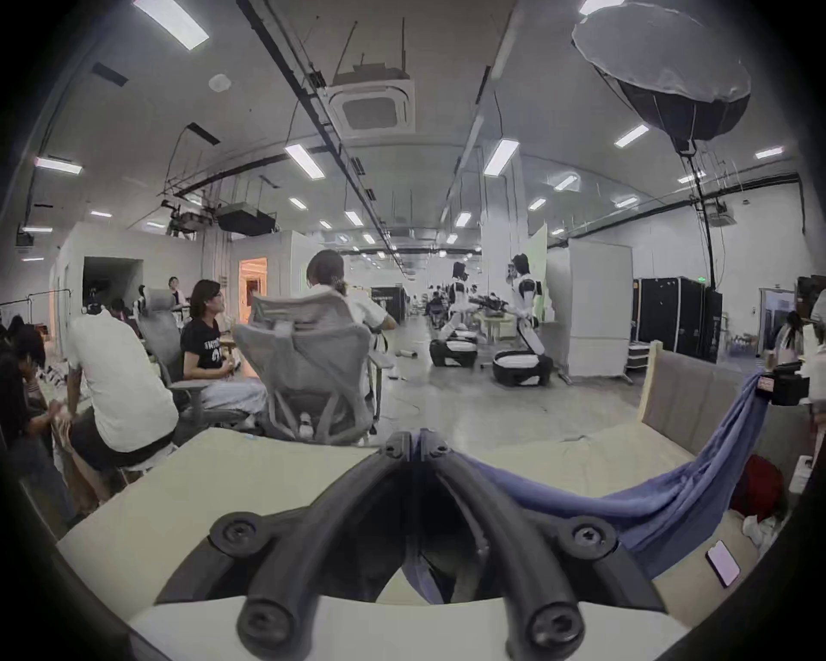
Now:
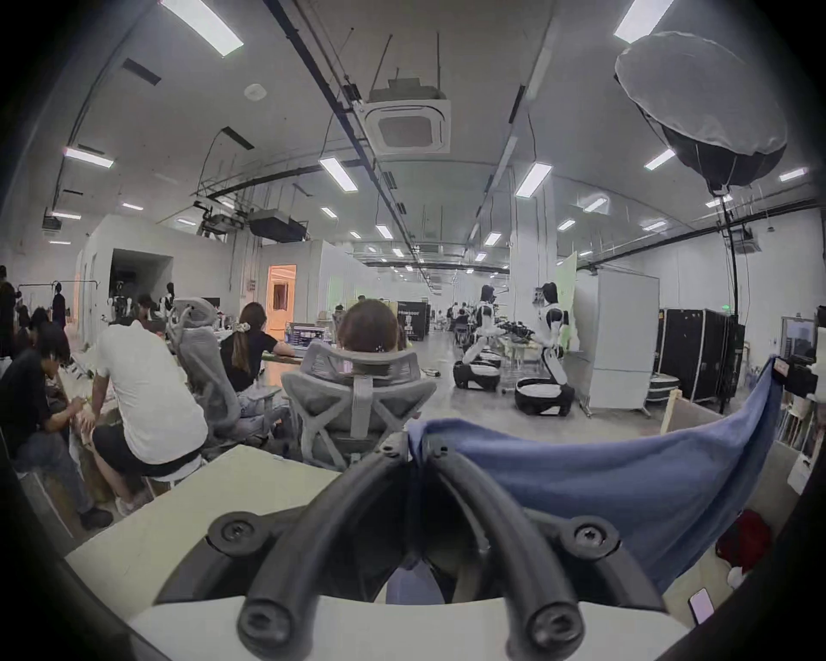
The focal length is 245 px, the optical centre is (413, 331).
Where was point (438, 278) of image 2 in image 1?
[411, 263]
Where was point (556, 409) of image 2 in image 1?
[536, 380]
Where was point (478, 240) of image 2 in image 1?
[449, 222]
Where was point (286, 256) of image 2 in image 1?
[256, 250]
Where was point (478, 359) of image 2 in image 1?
[453, 336]
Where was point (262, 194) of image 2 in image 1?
[229, 188]
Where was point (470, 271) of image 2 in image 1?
[443, 254]
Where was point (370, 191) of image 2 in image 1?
[337, 177]
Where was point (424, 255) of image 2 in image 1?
[395, 241]
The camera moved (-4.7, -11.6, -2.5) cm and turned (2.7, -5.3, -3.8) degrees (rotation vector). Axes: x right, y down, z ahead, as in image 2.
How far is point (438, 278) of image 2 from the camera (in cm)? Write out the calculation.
Match in image 1: (411, 263)
Lens distortion: small
With the camera's turn undone = (411, 263) rotated by (-2.7, 5.3, 3.8) degrees = (438, 276)
Parallax in y = 276 - 278 = -2 px, too small to triangulate
Depth by eye ≈ 720.5 cm
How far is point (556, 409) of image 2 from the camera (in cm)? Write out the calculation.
Match in image 1: (536, 380)
Lens distortion: too large to triangulate
Depth by eye ≈ 243.3 cm
